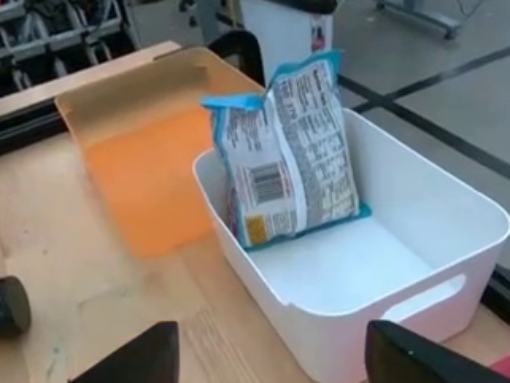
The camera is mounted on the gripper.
Q: Would the blue snack bag seen at (289, 145) be too far away for the gripper fingertips to reach if they can move at most 20 cm in a straight line?
A: yes
Q: Going sideways, which direction moves the gripper toward the white bin seen at (394, 266): right or left?
A: right
Q: Which vertical direction in the frame gets the blue snack bag seen at (289, 145) over to the white bin seen at (394, 266)?
A: down
